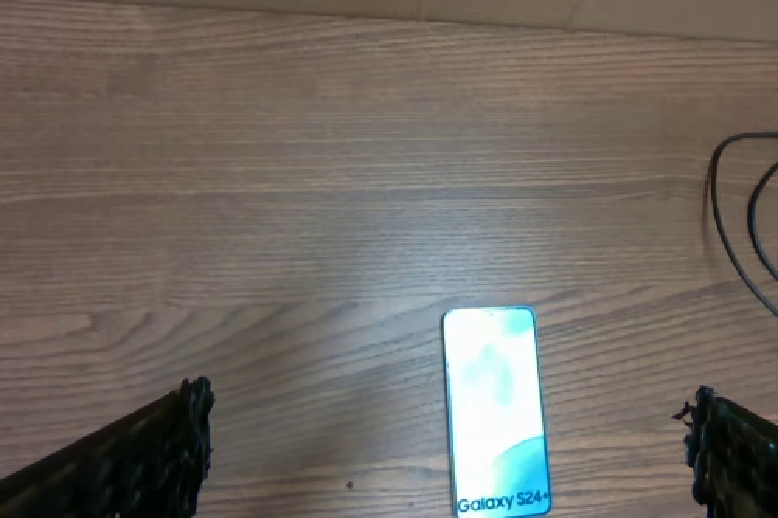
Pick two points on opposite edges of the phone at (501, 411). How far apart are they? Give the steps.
True size ≈ 7.3 cm
Edges: (448, 416), (541, 409)
Size in the image = √((541 − 448)² + (416 − 409)²) = 93 px
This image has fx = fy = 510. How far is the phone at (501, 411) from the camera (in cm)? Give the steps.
Distance = focal length × true size / size in the image = 510 × 7.3 / 93 = 40.0 cm
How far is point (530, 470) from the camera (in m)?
0.382
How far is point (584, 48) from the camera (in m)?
0.488
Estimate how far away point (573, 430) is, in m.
0.404
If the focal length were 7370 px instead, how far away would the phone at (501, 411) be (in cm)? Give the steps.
Distance = focal length × true size / size in the image = 7370 × 7.3 / 93 = 578.5 cm
